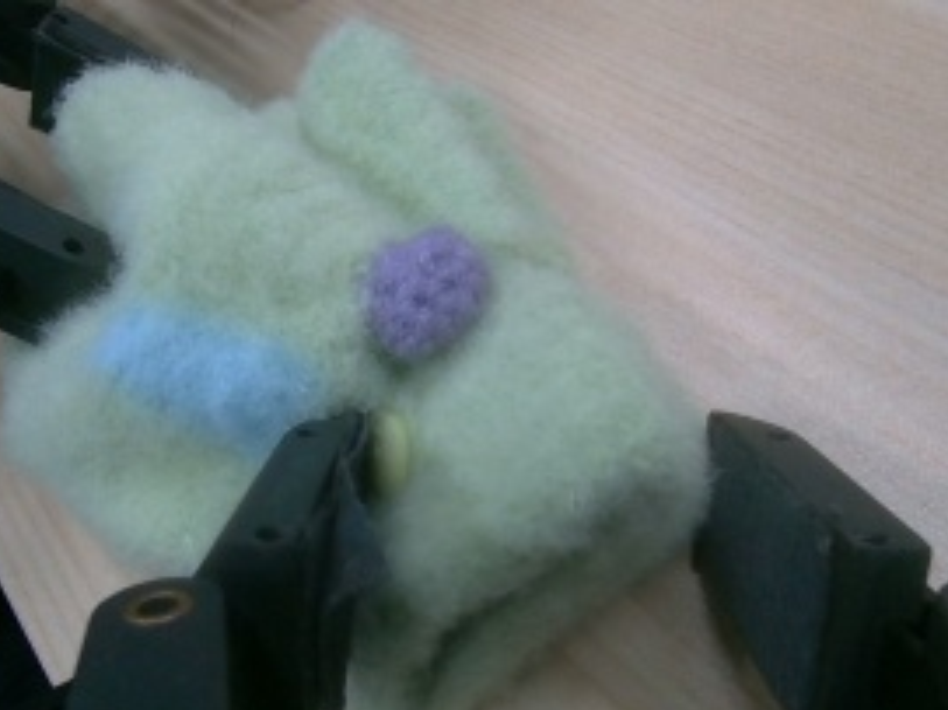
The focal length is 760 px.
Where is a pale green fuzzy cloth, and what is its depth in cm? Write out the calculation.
Location: (250, 201)
Edge pixels: (95, 74), (530, 657)
Apparent size = sqrt((530 - 95)**2 + (657 - 74)**2) = 727 px
Actual size ~ 10.6 cm
Distance from the camera = focal length * actual size / apparent size = 760 * 10.6 / 727 = 11.1 cm
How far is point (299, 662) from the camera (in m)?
0.067
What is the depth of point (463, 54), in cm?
16.2
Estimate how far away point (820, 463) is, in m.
0.080
